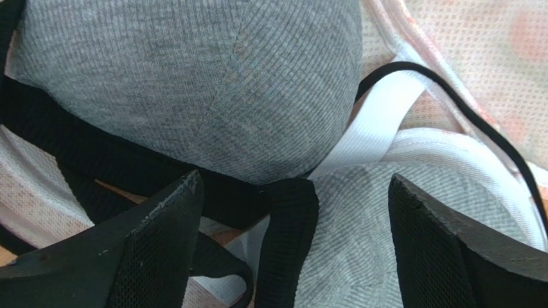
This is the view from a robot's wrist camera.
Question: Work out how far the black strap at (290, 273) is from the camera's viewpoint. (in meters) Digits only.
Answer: 0.155

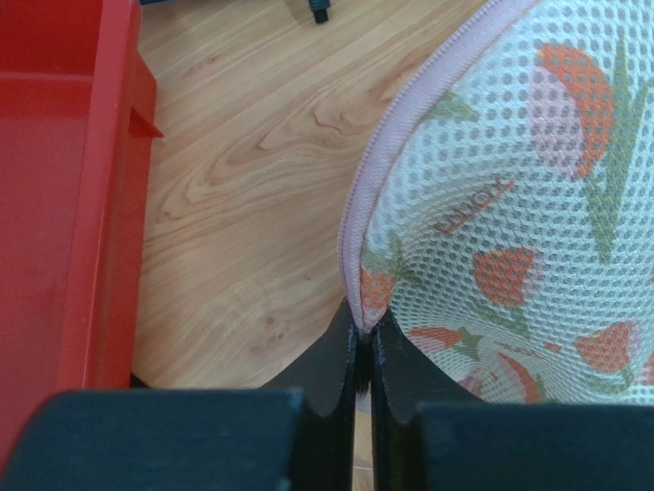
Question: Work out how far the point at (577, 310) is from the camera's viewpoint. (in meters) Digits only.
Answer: 0.128

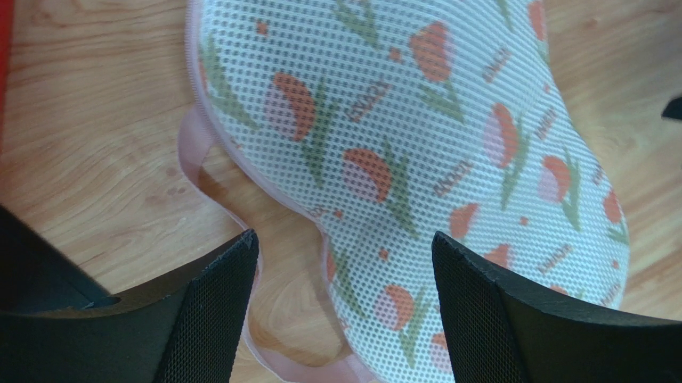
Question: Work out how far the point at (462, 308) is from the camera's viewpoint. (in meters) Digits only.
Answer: 0.109

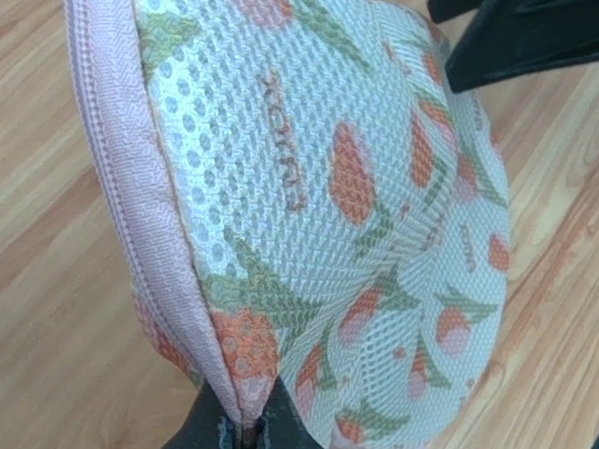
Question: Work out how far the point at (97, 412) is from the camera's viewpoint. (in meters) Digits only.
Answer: 0.313

